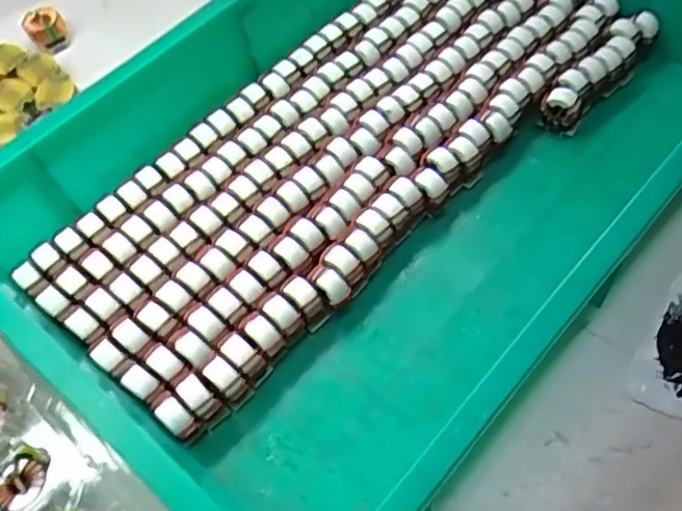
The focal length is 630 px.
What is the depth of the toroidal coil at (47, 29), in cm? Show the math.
Opposite edges: (30, 10), (61, 50)
Physical span ≈ 3.9 cm
Apparent span = √((61 - 30)² + (50 - 10)²) = 51 px
Distance from the camera = focal length × physical span / apparent span = 630 × 3.9 / 51 = 48.2 cm
